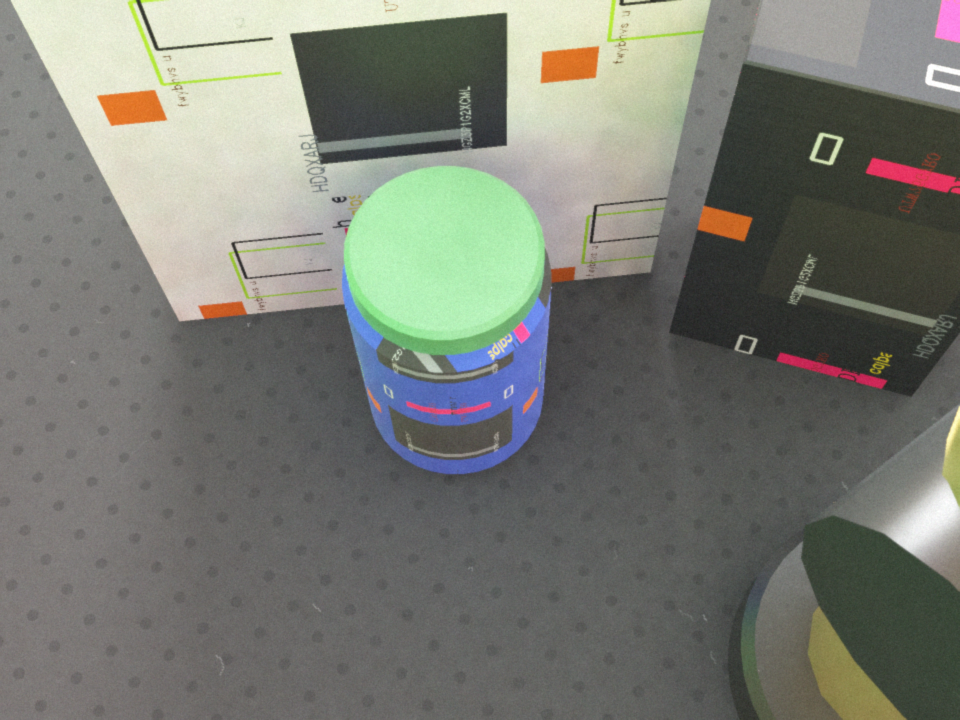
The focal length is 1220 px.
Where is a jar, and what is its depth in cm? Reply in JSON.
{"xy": [449, 316], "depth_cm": 37.7}
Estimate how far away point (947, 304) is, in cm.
42.7
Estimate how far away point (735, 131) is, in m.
0.38
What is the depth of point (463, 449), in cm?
45.3
